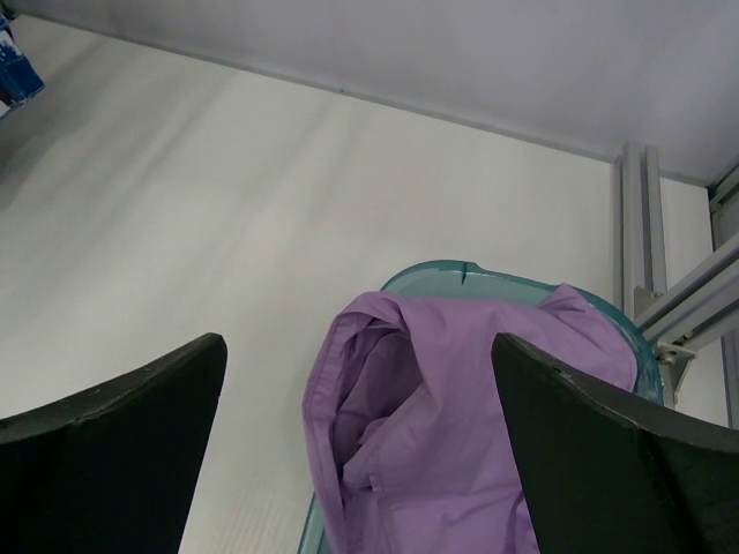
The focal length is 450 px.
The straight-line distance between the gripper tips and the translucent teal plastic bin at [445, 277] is twenty-nine centimetres.
